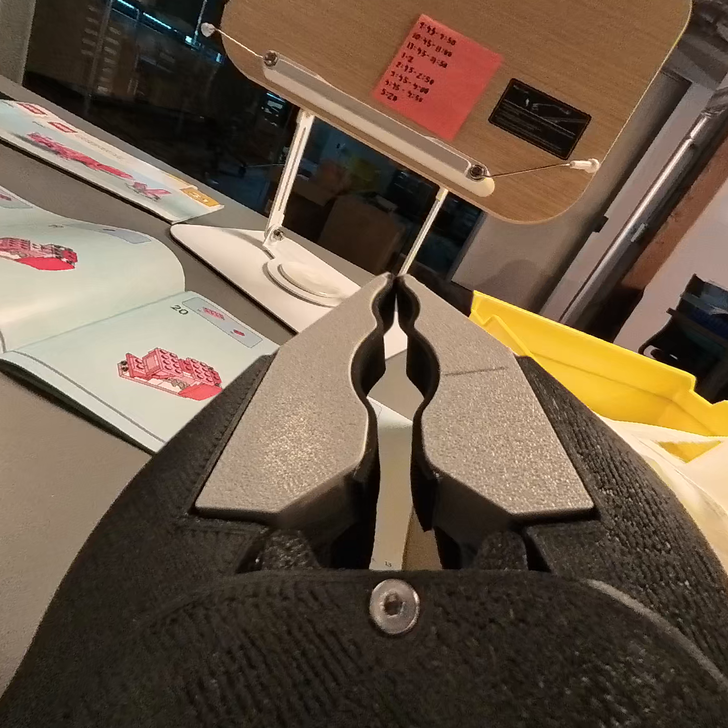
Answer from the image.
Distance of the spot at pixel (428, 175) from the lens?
0.31 m
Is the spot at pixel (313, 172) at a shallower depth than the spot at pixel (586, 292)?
yes
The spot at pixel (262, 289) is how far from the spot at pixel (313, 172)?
3.18 m
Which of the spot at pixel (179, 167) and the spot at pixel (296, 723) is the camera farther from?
the spot at pixel (179, 167)
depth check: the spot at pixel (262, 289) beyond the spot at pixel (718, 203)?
no
